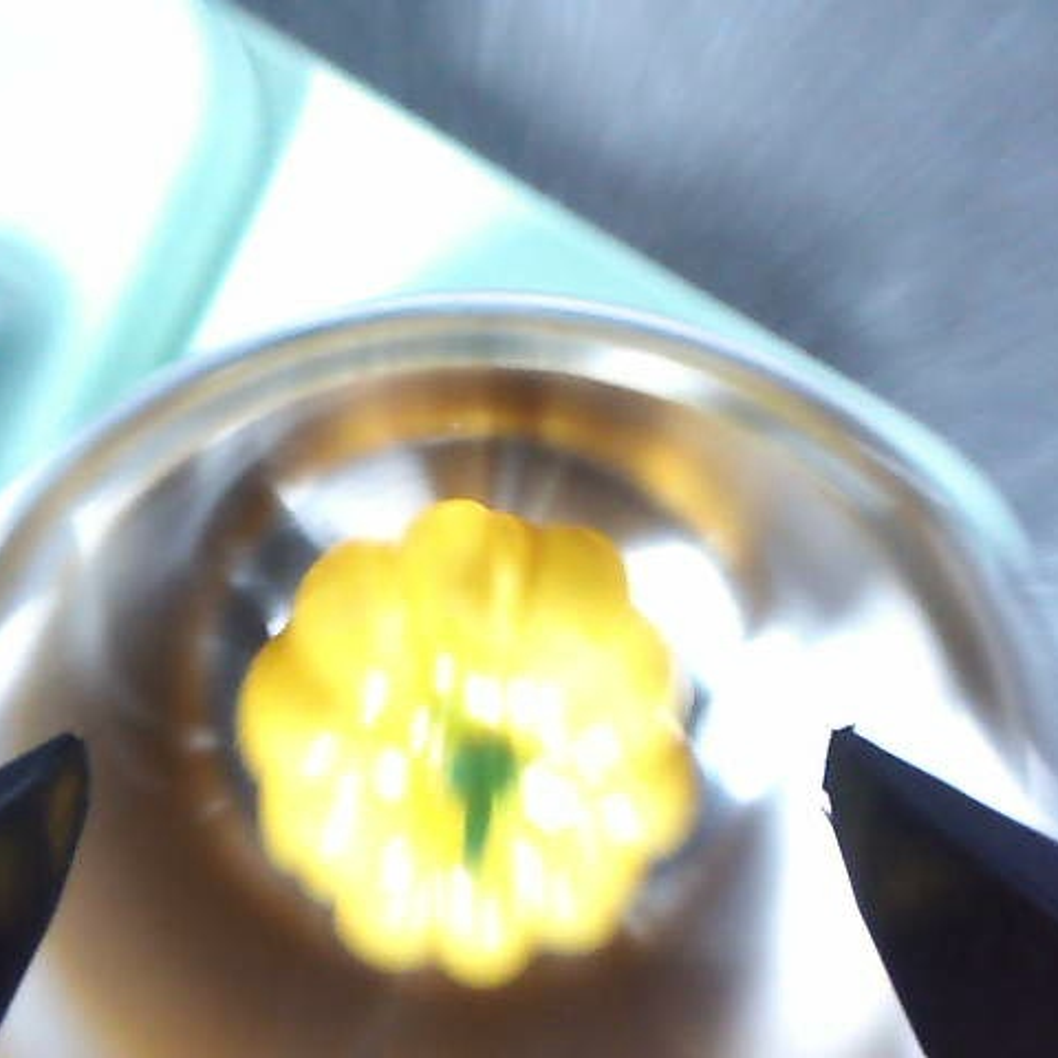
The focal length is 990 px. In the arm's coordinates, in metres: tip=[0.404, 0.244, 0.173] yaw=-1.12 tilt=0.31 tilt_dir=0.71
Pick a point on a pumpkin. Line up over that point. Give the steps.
Pumpkin: pixel (470, 761)
Going straight down, the gripper lands at: (475, 703)
Error right in the picture ≈ 0.000 m
Error up in the picture ≈ -0.010 m
Picture right, in the arm's axes = (cos(yaw), sin(yaw)) = (cos(-1.12), sin(-1.12)) = (0.436, -0.900)
Picture up, in the arm's axes = (-sin(yaw), cos(yaw)) = (0.900, 0.436)
Move = error right × picture right + error up × picture up = 0.000 × (0.436, -0.900) + (-0.010) × (0.900, 0.436) = (-0.009, -0.004) m
Target = tip + move = (0.404, 0.244) + (-0.009, -0.004) = (0.395, 0.240) m
Length of the move = √((-0.009)² + (-0.004)²) = 0.010 m
Lined up to begin with (within 0.02 m)? 0.010 < 0.02, so yes
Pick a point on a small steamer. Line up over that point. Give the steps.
Small steamer: pixel (126, 571)
Going straight down, the gripper lands at: (475, 703)
Error right in the picture ≈ -0.063 m
Error up in the picture ≈ 0.016 m
Picture right, in the arm's axes = (cos(yaw), sin(yaw)) = (cos(-1.12), sin(-1.12)) = (0.436, -0.900)
Picture up, in the arm's axes = (-sin(yaw), cos(yaw)) = (0.900, 0.436)
Move = error right × picture right + error up × picture up = -0.063 × (0.436, -0.900) + 0.016 × (0.900, 0.436) = (-0.013, 0.064) m
Target = tip + move = (0.404, 0.244) + (-0.013, 0.064) = (0.391, 0.308) m
Length of the move = √((-0.013)² + 0.064²) = 0.065 m
Lined up to begin with (within 0.02 m)? 0.065 ≥ 0.02, so no
